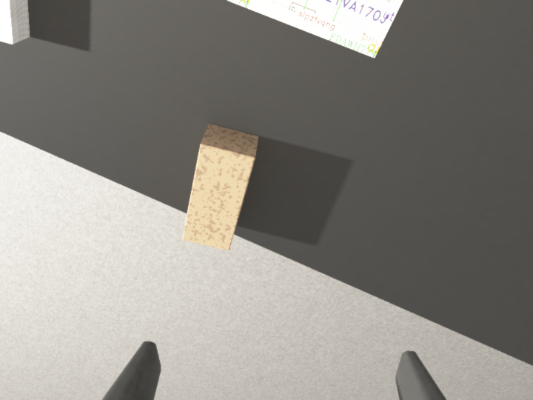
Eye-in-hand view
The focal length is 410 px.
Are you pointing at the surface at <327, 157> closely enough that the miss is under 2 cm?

No.

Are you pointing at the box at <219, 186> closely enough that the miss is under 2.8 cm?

No.

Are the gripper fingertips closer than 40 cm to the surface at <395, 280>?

Yes.

